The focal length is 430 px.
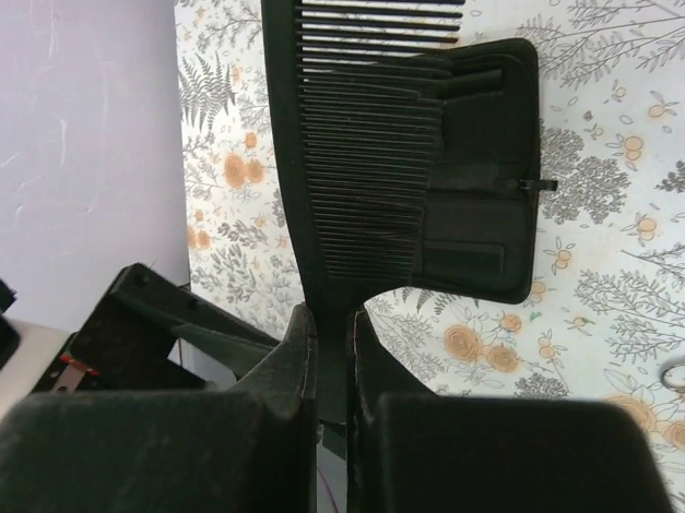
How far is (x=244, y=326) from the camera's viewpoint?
248 millimetres

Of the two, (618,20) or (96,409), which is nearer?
(96,409)

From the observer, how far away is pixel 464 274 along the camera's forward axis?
39.6 centimetres

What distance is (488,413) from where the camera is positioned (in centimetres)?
3.3

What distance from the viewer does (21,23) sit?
19.07 inches

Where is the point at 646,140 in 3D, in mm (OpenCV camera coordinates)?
(213, -82, 300)

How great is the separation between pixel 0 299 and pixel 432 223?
0.327 m

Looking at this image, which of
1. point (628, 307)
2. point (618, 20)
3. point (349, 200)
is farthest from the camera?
point (628, 307)

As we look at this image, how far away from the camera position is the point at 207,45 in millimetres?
549

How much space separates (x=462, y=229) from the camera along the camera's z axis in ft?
1.278

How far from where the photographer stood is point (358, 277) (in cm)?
12.4

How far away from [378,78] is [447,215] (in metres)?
0.316

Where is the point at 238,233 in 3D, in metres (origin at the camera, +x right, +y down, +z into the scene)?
(-0.147, -0.033, 0.608)

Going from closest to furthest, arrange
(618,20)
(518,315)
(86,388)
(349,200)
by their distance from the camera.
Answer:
(349,200)
(86,388)
(618,20)
(518,315)

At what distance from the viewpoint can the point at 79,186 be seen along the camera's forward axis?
58.1 cm

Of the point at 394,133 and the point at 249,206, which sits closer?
the point at 394,133

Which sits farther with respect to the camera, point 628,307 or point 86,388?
point 628,307

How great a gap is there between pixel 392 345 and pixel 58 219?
47.3 cm

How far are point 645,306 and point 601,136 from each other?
0.133 metres

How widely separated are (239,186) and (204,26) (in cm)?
20.4

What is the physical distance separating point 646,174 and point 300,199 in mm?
304

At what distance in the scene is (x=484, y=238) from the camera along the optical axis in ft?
1.240

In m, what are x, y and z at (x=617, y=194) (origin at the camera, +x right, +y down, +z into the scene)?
(0.205, -0.046, 0.319)
